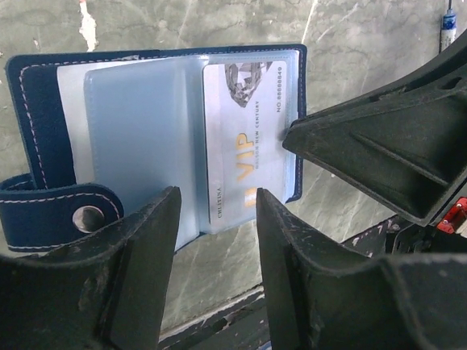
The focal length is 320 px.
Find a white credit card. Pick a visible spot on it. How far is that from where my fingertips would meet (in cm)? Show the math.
Where the fingertips would meet: at (232, 198), depth: about 14.9 cm
White credit card: at (245, 110), depth: about 16.6 cm
Ahead = object depth - fingertip depth = 16.6 - 14.9 = 1.7 cm
Right of the fingertips: about 0.7 cm
Down from the fingertips: about -4.4 cm
Straight-line distance = sqrt(ahead^2 + right^2 + down^2) = sqrt(1.7^2 + 0.7^2 + (-4.4)^2) = 4.8 cm
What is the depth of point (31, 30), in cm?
11.7
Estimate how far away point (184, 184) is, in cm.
15.9
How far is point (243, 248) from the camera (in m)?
0.212
